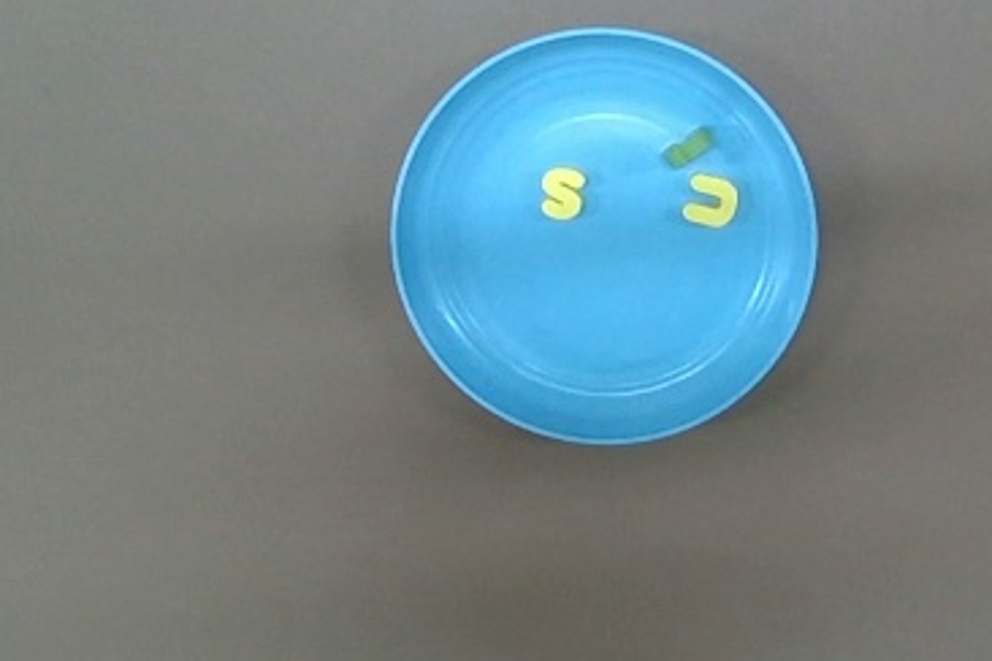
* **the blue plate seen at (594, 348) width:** 19.8 centimetres
